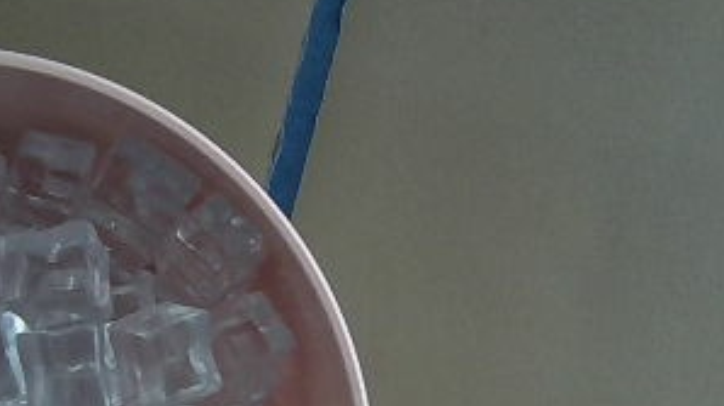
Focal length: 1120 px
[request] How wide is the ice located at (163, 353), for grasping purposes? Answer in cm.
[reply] 2.5 cm
